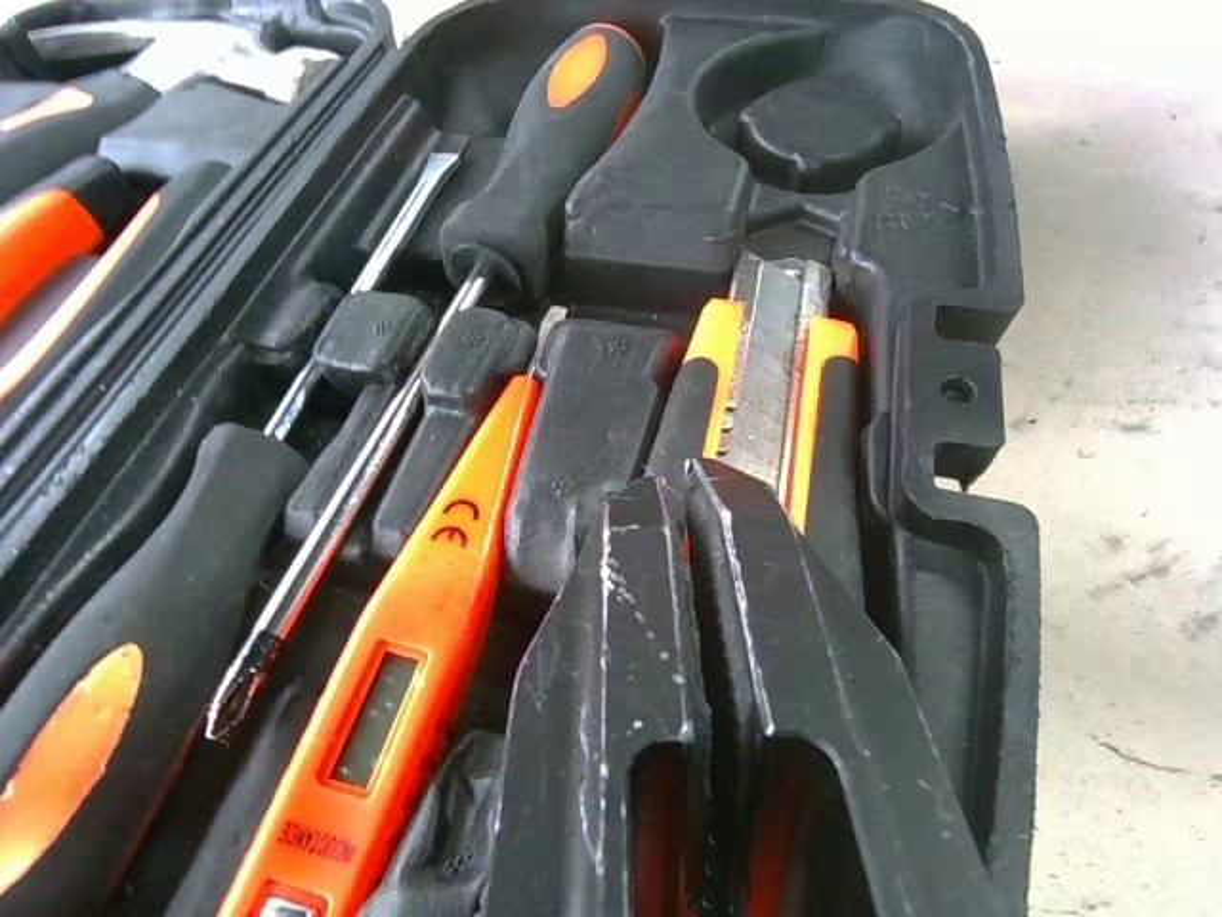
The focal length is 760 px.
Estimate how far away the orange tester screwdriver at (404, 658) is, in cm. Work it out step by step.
Real size ≈ 1.8 cm
Opposite edges: (351, 632), (466, 688)
Apparent size = √((466 − 351)² + (688 − 632)²) = 128 px
Depth = focal length × real size ÷ apparent size = 760 × 1.8 ÷ 128 = 10.7 cm
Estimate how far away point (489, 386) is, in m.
0.130
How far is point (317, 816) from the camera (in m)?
0.092
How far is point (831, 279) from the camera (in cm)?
14.4
